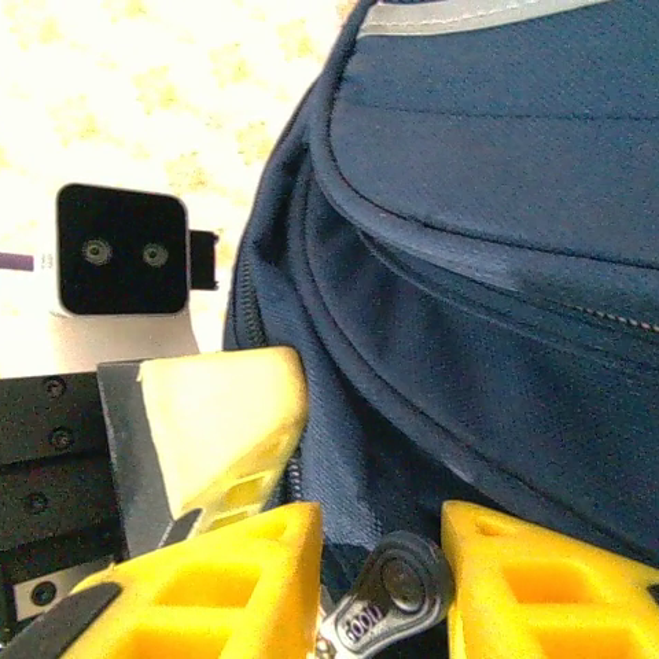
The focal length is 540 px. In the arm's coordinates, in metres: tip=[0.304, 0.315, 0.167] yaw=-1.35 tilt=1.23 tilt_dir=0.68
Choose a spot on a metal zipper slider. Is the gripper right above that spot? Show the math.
Metal zipper slider: at (400, 596)
Spot straight below the gripper: (404, 530)
Error right in the picture ≈ 0.008 m
Error up in the picture ≈ -0.012 m
Picture right, in the arm's axes = (cos(yaw), sin(yaw)) = (cos(-1.35), sin(-1.35)) = (0.219, -0.976)
Picture up, in the arm's axes = (-sin(yaw), cos(yaw)) = (0.976, 0.219)
Move = error right · picture right + error up · picture up = 0.008 · (0.219, -0.976) + (-0.012) · (0.976, 0.219) = (-0.010, -0.010) m
New position = tip + move = (0.304, 0.315) + (-0.010, -0.010) = (0.294, 0.305) m
Length of the move = √((-0.010)² + (-0.010)²) = 0.014 m
Lined up (within 0.02 m)? 0.014 < 0.02, so yes
